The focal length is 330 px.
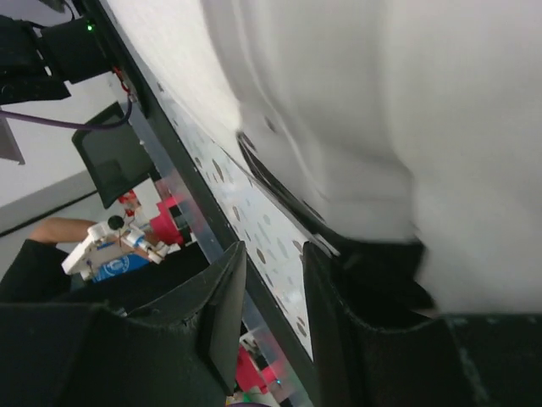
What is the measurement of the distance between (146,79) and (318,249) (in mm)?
318

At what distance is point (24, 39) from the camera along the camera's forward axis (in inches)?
13.97

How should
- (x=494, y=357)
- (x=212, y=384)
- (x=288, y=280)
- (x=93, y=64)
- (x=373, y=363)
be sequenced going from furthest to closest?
(x=93, y=64) > (x=288, y=280) > (x=212, y=384) > (x=373, y=363) > (x=494, y=357)

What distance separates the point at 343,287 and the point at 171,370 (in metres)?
0.051

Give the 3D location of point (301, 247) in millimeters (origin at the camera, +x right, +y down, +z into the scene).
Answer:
(12, 20, 171)

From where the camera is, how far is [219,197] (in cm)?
30.8

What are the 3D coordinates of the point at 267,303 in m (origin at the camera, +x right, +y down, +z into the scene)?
(-0.011, 0.100, 0.351)

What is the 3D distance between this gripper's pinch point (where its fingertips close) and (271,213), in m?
0.042

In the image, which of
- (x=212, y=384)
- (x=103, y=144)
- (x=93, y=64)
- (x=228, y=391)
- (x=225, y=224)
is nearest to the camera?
(x=212, y=384)

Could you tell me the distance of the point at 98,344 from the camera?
0.035 meters

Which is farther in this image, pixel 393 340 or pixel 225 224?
pixel 225 224

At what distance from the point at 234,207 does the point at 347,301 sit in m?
0.203

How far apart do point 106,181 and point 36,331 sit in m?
1.690

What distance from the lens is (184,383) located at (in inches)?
2.42

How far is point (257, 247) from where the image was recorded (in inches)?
10.60

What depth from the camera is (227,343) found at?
0.316 feet

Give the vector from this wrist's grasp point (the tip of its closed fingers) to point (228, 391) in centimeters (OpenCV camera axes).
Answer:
(-1.3, 3.7, -5.1)

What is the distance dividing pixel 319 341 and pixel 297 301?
143mm

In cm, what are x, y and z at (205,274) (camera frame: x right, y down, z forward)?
(-2.2, 2.0, 10.3)

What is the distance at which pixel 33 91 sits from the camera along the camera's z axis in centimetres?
36.6

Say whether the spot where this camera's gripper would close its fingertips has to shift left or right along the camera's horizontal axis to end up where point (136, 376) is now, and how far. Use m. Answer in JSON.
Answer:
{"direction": "left", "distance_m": 0.018}

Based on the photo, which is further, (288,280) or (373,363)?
(288,280)

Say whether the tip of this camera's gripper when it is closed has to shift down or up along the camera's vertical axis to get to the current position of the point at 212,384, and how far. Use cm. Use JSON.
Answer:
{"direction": "down", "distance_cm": 2.3}

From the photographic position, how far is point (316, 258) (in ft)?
0.388

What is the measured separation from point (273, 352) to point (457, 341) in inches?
19.19

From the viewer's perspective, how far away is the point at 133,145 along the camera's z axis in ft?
5.155

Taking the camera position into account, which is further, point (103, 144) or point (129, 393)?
point (103, 144)
